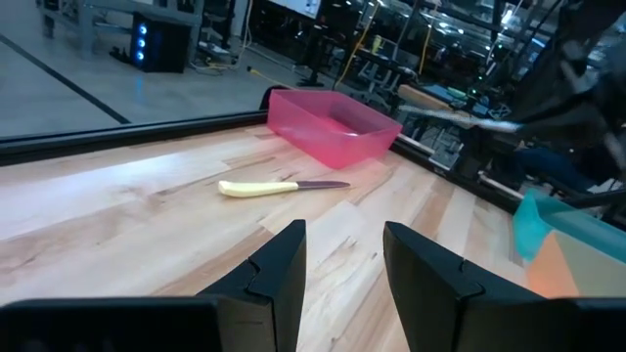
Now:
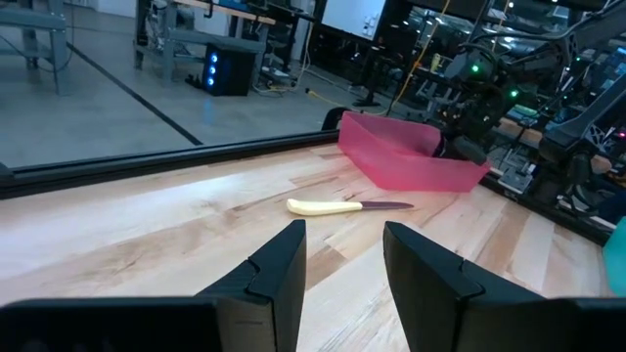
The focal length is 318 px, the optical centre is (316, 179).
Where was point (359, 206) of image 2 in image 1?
[295, 186]
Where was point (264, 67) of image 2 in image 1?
[201, 43]
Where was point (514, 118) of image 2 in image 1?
[445, 100]
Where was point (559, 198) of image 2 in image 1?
[480, 173]
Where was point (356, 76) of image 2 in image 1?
[300, 56]
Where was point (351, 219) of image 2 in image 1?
[287, 199]
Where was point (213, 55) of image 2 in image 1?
[142, 26]
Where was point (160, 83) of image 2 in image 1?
[79, 55]
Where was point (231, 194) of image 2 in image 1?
[156, 177]
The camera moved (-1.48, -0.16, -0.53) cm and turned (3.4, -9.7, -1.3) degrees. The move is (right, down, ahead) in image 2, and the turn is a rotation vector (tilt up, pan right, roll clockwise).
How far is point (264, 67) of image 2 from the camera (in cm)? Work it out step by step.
Same point in image 1: (201, 43)
Lens distortion: small
Corrected for the turn = (201, 43) rotated by (-3.4, 9.7, 1.3) degrees = (263, 68)
Parallax in x = 263 - 264 = -1 px, too small to triangulate
Depth by eye ≈ 396.4 cm
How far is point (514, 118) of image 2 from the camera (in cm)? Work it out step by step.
Same point in image 1: (445, 100)
Lens distortion: small
Corrected for the turn = (445, 100) rotated by (-3.4, 9.7, 1.3) degrees = (512, 117)
Parallax in x = 512 - 514 = -2 px, too small to triangulate
Depth by eye ≈ 180.1 cm
